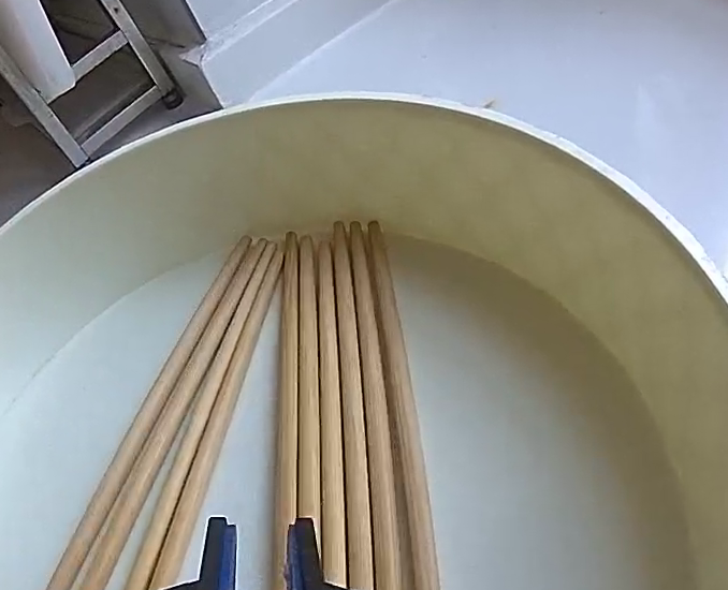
1. Can you see whether the spot at pixel (605, 71) or the spot at pixel (517, 400) is farther from the camera?
The spot at pixel (605, 71).
2. what depth is the spot at pixel (264, 155) at
9.1 in.
3. Estimate the distance that separates the spot at pixel (517, 400) and the spot at pixel (264, 155).
4.8 in.
